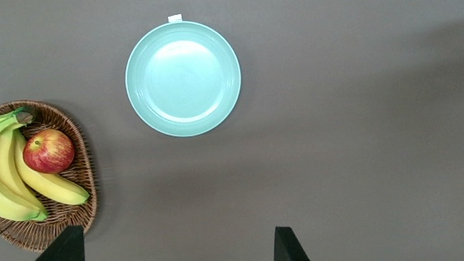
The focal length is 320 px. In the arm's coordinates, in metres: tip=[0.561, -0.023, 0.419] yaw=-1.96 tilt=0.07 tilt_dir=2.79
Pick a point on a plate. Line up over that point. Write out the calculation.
Plate: pixel (182, 70)
Where the gripper would land: (194, 109)
Error right in the picture ≈ -0.019 m
Error up in the picture ≈ 0.070 m
Picture right, in the arm's axes = (cos(yaw), sin(yaw)) = (cos(-1.96), sin(-1.96)) = (-0.379, -0.925)
Picture up, in the arm's axes = (-sin(yaw), cos(yaw)) = (0.925, -0.379)
Move = error right × picture right + error up × picture up = -0.019 × (-0.379, -0.925) + 0.070 × (0.925, -0.379) = (0.072, -0.009) m
Target = tip + move = (0.561, -0.023) + (0.072, -0.009) = (0.633, -0.032) m
Distance to move = √(0.072² + (-0.009)²) = 0.073 m
Lined up to begin with (within 0.02 m)? 0.073 ≥ 0.02, so no
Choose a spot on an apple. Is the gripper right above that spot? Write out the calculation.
Apple: pixel (49, 150)
Where the gripper would land: (194, 109)
Error right in the picture ≈ -0.235 m
Error up in the picture ≈ -0.051 m
Picture right, in the arm's axes = (cos(yaw), sin(yaw)) = (cos(-1.96), sin(-1.96)) = (-0.379, -0.925)
Picture up, in the arm's axes = (-sin(yaw), cos(yaw)) = (0.925, -0.379)
Move = error right × picture right + error up × picture up = -0.235 × (-0.379, -0.925) + (-0.051) × (0.925, -0.379) = (0.042, 0.237) m
Target = tip + move = (0.561, -0.023) + (0.042, 0.237) = (0.603, 0.214) m
Distance to move = √(0.042² + 0.237²) = 0.241 m
Lined up (within 0.02 m)? 0.241 ≥ 0.02, so no
